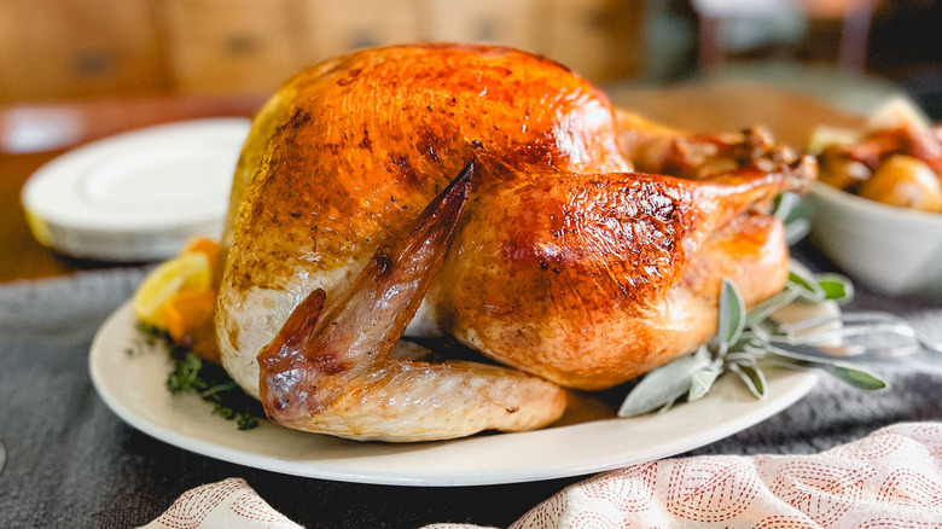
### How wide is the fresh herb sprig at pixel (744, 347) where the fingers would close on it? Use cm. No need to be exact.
The fresh herb sprig at pixel (744, 347): about 7 cm.

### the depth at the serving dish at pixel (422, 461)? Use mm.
The camera is 491 mm from the serving dish at pixel (422, 461).

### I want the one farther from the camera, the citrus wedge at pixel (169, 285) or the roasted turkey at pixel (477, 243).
Looks like the citrus wedge.

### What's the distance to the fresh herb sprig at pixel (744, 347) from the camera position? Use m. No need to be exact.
It's roughly 0.58 m from the lens.

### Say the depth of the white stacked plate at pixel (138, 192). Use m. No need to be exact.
Maybe 0.87 m.

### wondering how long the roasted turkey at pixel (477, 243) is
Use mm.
I make the roasted turkey at pixel (477, 243) about 308 mm.

